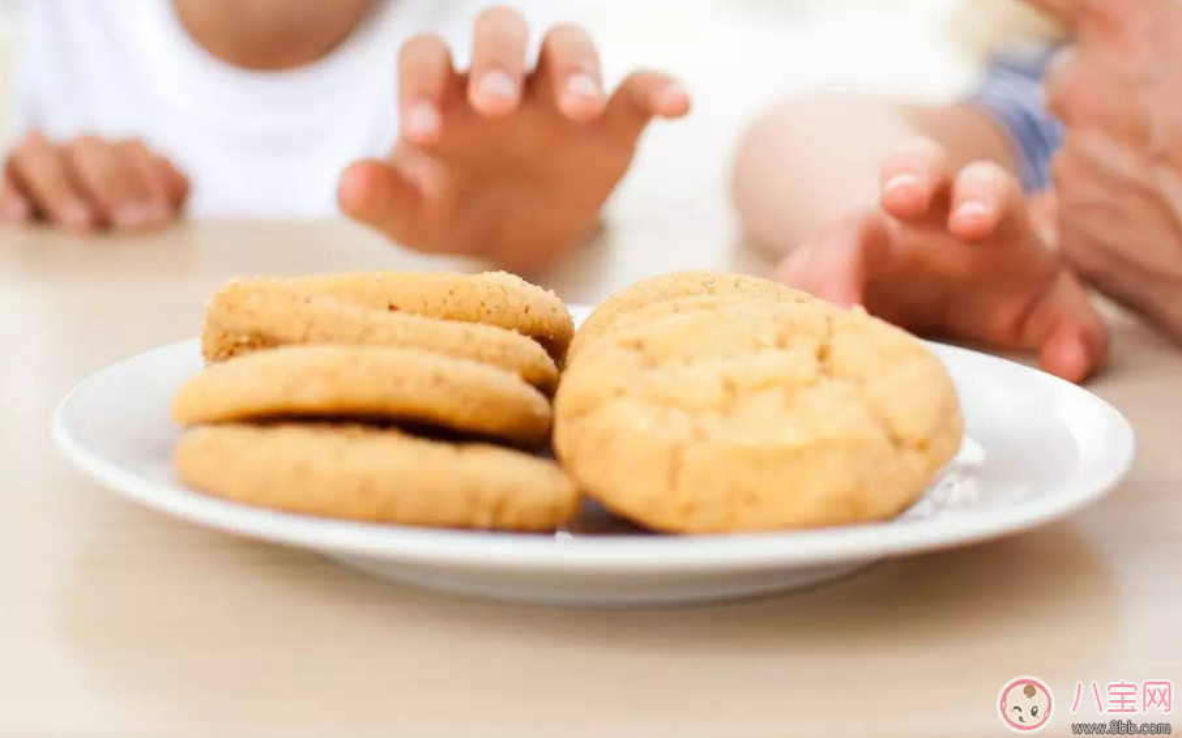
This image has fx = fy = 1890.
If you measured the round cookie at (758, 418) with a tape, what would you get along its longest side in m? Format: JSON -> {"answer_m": 0.072}
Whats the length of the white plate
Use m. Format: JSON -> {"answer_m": 0.183}
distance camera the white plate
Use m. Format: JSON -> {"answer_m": 0.311}
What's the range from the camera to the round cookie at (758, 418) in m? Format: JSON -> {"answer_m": 0.335}
